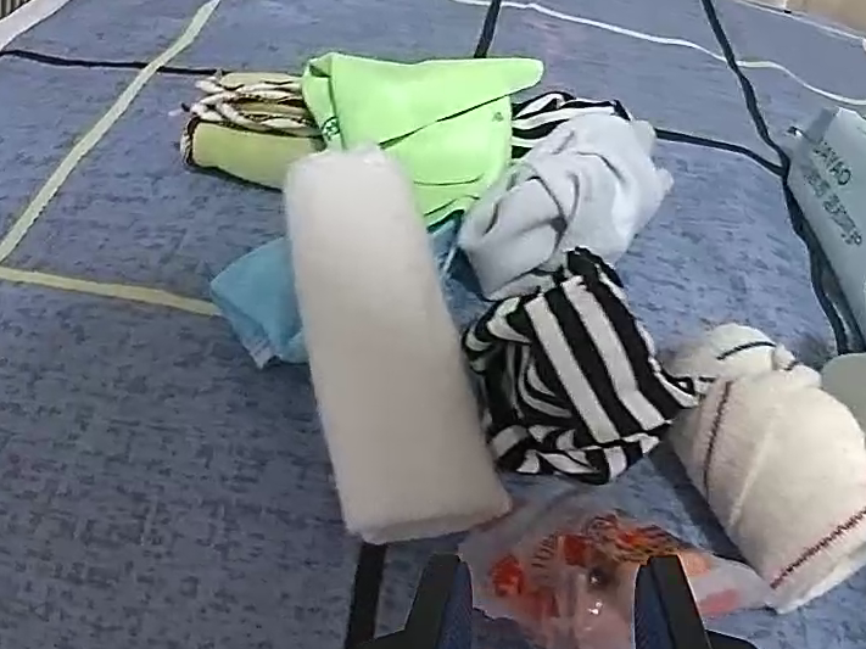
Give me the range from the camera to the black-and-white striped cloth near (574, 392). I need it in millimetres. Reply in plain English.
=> Relative to the camera, the black-and-white striped cloth near (574, 392) sits at a depth of 167 millimetres.
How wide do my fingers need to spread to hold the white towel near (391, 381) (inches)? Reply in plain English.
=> To grasp the white towel near (391, 381), the gripper must open about 1.5 inches.
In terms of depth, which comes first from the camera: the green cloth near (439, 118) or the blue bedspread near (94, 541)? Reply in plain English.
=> Out of the green cloth near (439, 118) and the blue bedspread near (94, 541), closest to the camera is the blue bedspread.
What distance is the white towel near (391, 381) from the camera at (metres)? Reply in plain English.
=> Seen from the camera, the white towel near (391, 381) lies at a depth of 0.175 metres.
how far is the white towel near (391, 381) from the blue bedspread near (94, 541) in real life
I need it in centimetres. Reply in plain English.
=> The 3D distance between the blue bedspread near (94, 541) and the white towel near (391, 381) comes to 9.2 centimetres.
